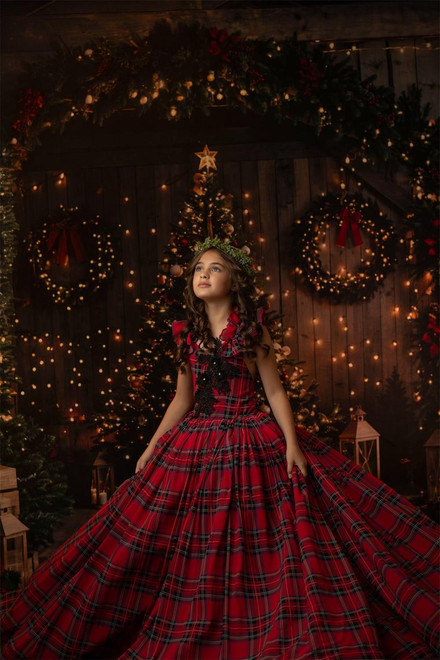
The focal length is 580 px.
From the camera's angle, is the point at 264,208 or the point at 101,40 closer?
the point at 101,40

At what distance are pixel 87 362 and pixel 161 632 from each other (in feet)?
9.70

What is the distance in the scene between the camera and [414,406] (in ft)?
15.6

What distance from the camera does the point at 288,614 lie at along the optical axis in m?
1.99

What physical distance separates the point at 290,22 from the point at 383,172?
4.44 feet

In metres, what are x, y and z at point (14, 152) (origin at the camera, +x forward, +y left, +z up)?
(4.15, 1.48, 1.28)

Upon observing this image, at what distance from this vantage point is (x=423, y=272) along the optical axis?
4.70 meters

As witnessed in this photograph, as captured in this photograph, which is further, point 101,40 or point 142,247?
point 142,247

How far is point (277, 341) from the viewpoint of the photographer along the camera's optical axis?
13.4 feet

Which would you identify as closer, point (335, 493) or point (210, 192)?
point (335, 493)

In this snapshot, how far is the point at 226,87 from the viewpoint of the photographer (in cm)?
420

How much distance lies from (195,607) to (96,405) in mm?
2865

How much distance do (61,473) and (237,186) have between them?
108 inches

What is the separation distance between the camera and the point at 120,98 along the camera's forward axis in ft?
13.6

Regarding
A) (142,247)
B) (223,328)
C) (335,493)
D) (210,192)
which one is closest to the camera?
(335,493)

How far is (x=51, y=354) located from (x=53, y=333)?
0.17 metres

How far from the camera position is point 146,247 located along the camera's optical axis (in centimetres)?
479

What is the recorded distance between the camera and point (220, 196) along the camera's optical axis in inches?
159

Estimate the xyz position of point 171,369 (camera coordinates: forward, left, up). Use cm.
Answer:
(398, 34, -28)

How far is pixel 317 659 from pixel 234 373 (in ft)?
3.85

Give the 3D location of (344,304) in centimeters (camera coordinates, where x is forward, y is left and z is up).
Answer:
(482, -104, 22)

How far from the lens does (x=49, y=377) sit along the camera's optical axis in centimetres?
475

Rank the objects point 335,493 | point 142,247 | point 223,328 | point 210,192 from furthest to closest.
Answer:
point 142,247, point 210,192, point 223,328, point 335,493
